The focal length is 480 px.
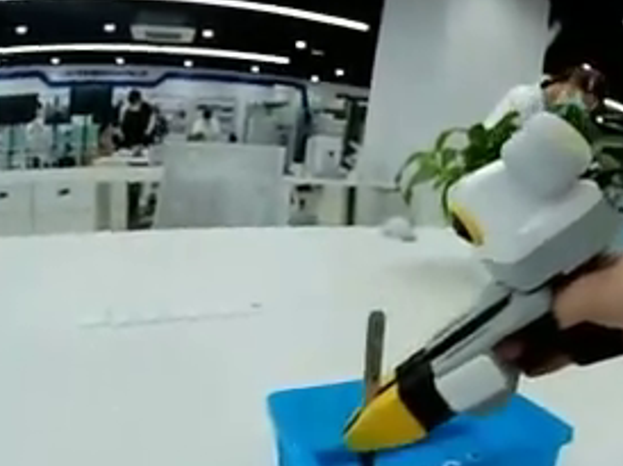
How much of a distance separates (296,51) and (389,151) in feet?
7.070

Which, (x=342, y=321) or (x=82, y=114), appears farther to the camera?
(x=82, y=114)

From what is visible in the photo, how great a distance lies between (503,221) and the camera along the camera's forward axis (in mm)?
214

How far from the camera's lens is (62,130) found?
4.630 meters

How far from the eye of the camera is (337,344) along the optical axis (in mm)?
519

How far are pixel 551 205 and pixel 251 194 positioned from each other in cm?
155.8

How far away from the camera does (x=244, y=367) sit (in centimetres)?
45.7

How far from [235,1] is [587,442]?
4.951 meters

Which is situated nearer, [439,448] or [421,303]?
[439,448]

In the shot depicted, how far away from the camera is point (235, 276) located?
76.0 cm

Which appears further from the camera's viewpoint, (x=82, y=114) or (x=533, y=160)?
(x=82, y=114)

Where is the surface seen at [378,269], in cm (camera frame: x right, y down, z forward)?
(12.0, 6.5, 85.3)

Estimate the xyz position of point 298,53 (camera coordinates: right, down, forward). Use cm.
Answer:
(-22.7, -192.0, 496.7)

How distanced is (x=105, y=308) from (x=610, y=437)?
1.948 feet

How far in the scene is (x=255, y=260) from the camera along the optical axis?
2.864 ft

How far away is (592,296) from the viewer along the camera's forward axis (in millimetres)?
190

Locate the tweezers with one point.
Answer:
(371, 358)

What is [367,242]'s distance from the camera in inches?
43.25
